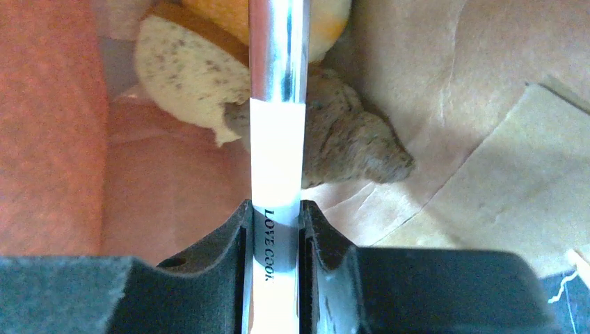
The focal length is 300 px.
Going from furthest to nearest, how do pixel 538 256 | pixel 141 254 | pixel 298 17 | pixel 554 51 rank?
pixel 141 254, pixel 538 256, pixel 554 51, pixel 298 17

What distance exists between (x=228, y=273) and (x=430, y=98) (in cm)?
13.8

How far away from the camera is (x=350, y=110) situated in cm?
19.3

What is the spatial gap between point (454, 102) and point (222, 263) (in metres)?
0.138

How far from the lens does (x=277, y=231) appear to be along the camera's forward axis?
11.8 cm

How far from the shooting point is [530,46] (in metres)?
0.122

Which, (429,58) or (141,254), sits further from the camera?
(141,254)

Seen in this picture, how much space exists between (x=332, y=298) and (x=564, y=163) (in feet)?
0.439

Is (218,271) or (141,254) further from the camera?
(141,254)

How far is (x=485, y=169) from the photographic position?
0.150 metres

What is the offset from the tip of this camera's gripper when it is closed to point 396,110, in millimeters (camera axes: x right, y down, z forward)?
(68, -52, 27)

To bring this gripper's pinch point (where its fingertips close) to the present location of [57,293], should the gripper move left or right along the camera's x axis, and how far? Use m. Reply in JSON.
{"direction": "left", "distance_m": 0.017}

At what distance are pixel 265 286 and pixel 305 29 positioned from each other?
0.326ft

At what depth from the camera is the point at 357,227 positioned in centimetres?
23.1

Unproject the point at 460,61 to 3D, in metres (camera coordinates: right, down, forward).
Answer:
(0.079, -0.052, 0.143)

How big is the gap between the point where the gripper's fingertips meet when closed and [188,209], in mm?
133

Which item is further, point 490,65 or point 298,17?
point 490,65

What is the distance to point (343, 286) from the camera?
44 millimetres

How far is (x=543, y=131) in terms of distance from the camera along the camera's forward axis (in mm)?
127

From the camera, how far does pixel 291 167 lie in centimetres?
11.1

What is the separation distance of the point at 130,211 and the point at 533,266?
266mm

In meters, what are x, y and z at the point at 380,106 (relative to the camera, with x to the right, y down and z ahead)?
(0.052, -0.039, 0.183)

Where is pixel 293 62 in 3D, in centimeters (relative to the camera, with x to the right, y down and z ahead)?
(0.0, -3.5, 9.7)

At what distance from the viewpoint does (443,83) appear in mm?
152

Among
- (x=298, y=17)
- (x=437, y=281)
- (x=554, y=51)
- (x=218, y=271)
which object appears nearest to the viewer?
(x=437, y=281)

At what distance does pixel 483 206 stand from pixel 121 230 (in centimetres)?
24.6

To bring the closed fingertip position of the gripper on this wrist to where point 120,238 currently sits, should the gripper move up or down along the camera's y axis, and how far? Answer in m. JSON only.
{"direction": "down", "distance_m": 0.035}
